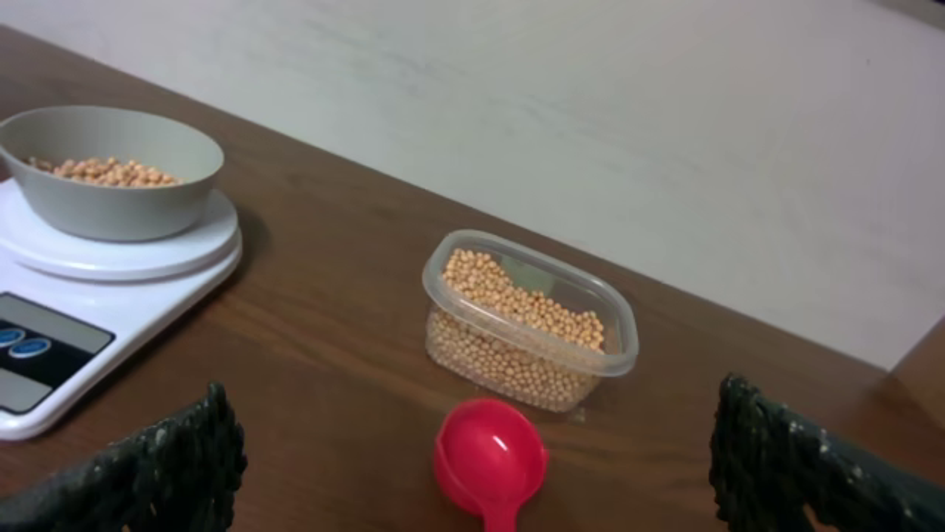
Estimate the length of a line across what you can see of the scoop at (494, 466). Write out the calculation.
Actual size ≈ 6.2 cm
Edge pixels: (439, 433), (535, 490)
Size in pixels = √((535 - 439)² + (490 - 433)²) = 112 px
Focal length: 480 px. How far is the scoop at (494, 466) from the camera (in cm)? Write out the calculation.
Depth = focal length · actual size / size in pixels = 480 · 6.2 / 112 = 26.6 cm
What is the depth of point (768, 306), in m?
0.636
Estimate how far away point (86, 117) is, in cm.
33.2
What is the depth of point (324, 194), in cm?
53.2
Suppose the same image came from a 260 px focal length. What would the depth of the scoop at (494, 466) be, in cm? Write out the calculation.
Depth = focal length · actual size / size in pixels = 260 · 6.2 / 112 = 14.4 cm
